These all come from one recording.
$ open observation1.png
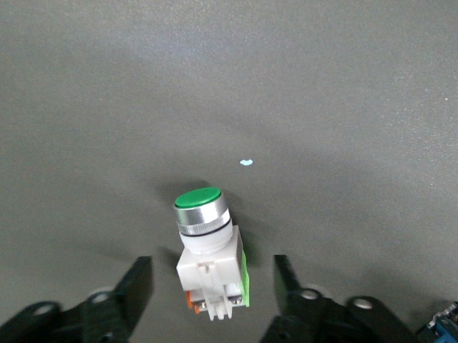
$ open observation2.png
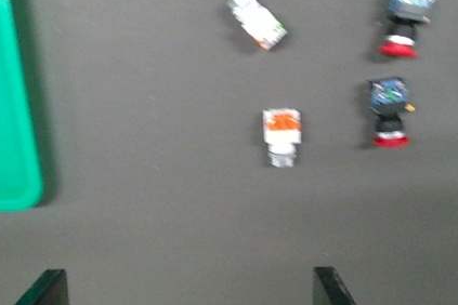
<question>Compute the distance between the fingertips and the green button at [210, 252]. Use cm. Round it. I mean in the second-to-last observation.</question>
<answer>About 3 cm.</answer>
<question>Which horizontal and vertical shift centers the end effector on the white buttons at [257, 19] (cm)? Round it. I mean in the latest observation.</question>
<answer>5 cm right; 16 cm up.</answer>
